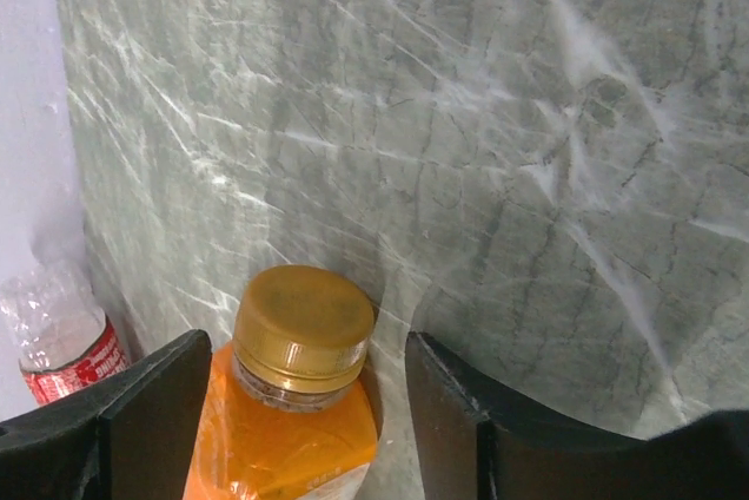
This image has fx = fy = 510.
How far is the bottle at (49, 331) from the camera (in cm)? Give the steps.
Real size ~ 5.0 cm
Opposite edges: (17, 345), (102, 310)
Apparent size = sqrt((102 - 17)**2 + (345 - 310)**2) = 92 px
Distance from the camera = focal length * real size / apparent size = 510 * 5.0 / 92 = 27.7 cm
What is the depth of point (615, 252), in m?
0.104
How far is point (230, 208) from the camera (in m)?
0.198
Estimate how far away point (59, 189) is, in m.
0.305
